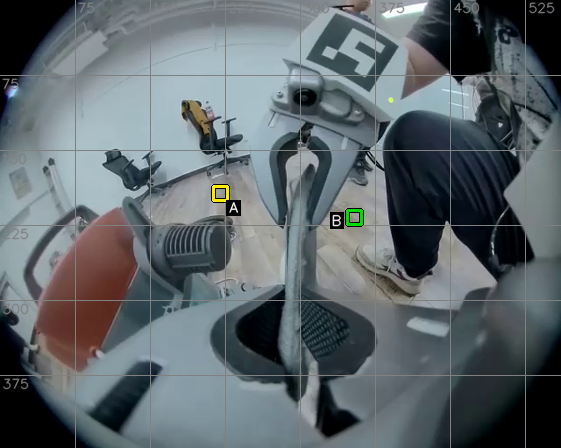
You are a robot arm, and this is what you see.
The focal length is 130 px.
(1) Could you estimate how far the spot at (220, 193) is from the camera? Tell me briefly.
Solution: The camera is 116.9 cm from the spot at (220, 193).
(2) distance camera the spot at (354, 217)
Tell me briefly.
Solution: Looks like 68.0 cm.
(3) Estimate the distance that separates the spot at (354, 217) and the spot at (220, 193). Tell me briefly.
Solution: Roughly 113.6 cm.
